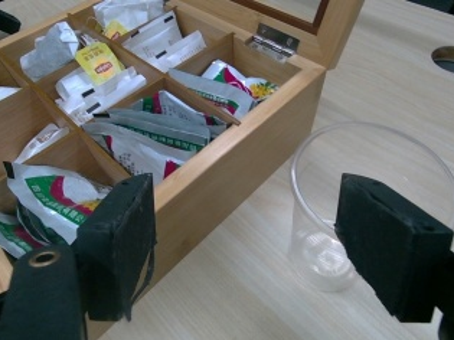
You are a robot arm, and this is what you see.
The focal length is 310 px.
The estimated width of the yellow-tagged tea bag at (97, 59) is 1.0 inches.
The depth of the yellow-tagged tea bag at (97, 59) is 9.6 inches.
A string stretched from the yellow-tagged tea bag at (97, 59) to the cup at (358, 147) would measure 7.9 inches.
